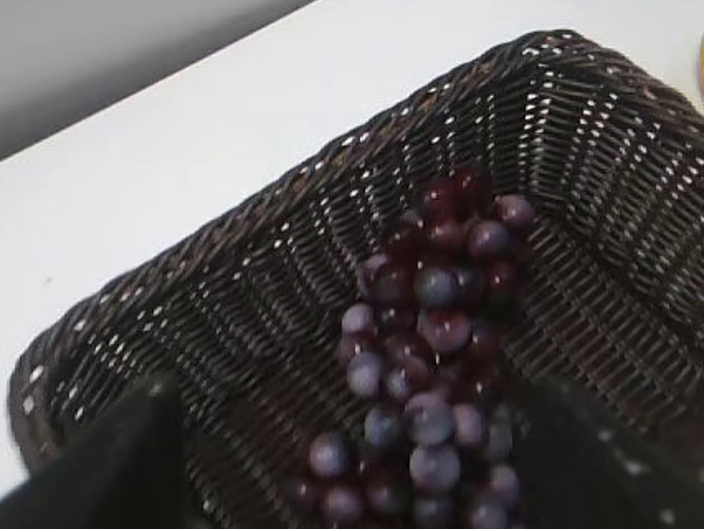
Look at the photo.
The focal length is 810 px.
- deeper of pixel 554,223 and the grape at 425,400: pixel 554,223
- deeper of pixel 448,133 and pixel 192,76: pixel 192,76
- estimated 3D distance, the basket at 640,176 to the grape at 425,400: 138 mm
- pixel 448,133 distance from pixel 352,252: 70 mm
- true distance pixel 554,223 to pixel 192,76: 228 mm
